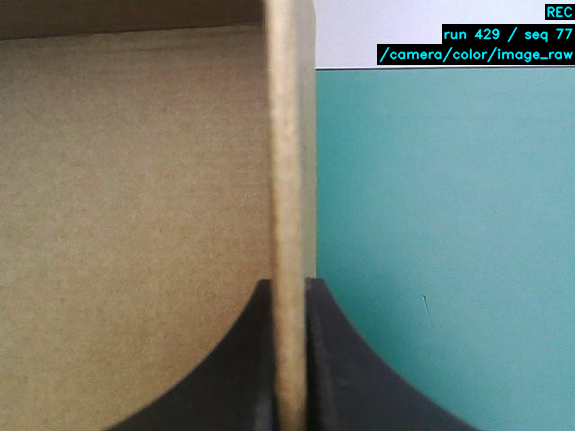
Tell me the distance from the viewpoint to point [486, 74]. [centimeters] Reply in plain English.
Maybe 41.1 cm.

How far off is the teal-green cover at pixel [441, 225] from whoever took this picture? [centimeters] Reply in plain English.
Roughly 36.9 cm.

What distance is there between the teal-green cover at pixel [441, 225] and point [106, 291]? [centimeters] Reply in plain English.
It comes to 27.8 cm.

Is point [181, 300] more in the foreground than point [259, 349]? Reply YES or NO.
NO

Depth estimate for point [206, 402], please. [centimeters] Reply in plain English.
I'd estimate 6.6 cm.

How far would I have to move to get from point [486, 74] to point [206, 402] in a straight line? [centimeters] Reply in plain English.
The distance is about 42.1 cm.

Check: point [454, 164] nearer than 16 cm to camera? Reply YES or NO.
NO

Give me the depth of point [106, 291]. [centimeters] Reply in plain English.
I'd say 17.6 cm.

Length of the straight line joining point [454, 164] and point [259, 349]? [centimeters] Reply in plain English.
~34.3 cm

